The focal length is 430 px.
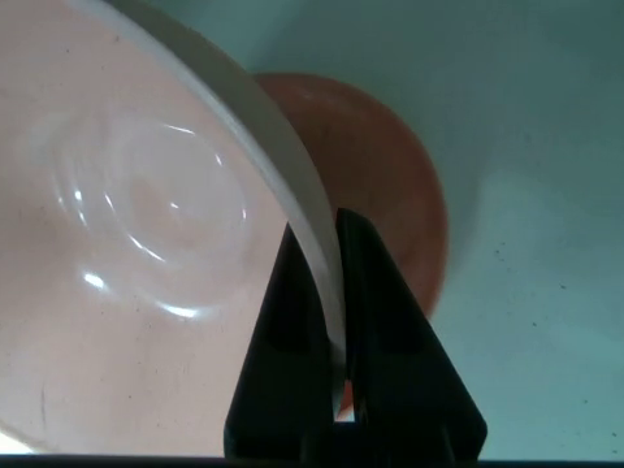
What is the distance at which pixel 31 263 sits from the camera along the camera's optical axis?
0.154m

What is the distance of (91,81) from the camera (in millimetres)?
124

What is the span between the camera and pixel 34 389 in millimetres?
148

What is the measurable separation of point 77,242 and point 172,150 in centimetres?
5.7

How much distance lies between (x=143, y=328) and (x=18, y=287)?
4.8 centimetres

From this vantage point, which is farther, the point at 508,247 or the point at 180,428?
the point at 508,247

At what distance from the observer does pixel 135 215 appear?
0.153m

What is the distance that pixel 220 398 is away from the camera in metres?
0.145

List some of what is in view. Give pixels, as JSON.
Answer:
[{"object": "darker reddish bowl", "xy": [390, 195]}]

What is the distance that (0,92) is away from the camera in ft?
0.415

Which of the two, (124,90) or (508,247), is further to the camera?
(508,247)

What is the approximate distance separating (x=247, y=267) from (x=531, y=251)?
0.135 m

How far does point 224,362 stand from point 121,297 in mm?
50

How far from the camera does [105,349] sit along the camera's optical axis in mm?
158

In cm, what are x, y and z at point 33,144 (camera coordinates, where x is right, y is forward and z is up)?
(-9.5, 14.0, 3.0)

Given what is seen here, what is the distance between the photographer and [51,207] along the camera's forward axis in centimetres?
15.2

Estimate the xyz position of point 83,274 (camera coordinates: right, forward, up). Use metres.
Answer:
(-0.089, 0.161, -0.016)

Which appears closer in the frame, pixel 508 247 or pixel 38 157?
pixel 38 157
